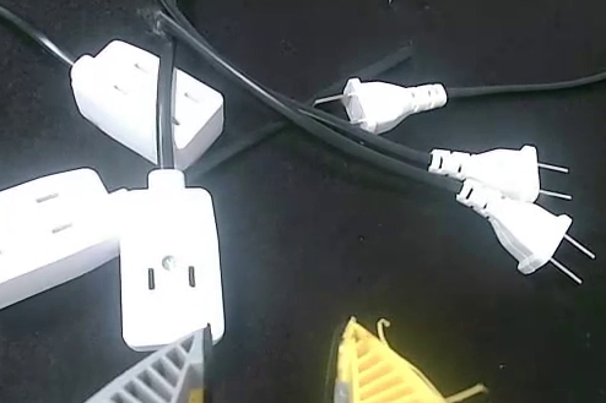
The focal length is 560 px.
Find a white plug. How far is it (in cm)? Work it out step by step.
Location: (172, 284)
Endpoints: (121, 262), (218, 255)
Apparent size = √((218 − 121)² + (262 − 255)²) = 97 px
Actual size ≈ 2.9 cm
Depth = focal length × actual size ÷ apparent size = 560 × 2.9 ÷ 97 = 16.7 cm
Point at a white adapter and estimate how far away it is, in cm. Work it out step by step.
Location: (19, 241)
Endpoints: (16, 186), (57, 284)
Apparent size = √((57 − 16)² + (284 − 186)²) = 106 px
Actual size ≈ 3.3 cm
Depth = focal length × actual size ÷ apparent size = 560 × 3.3 ÷ 106 = 17.4 cm
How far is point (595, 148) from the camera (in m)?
0.226
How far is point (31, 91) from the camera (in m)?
0.213
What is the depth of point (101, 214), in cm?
17.3
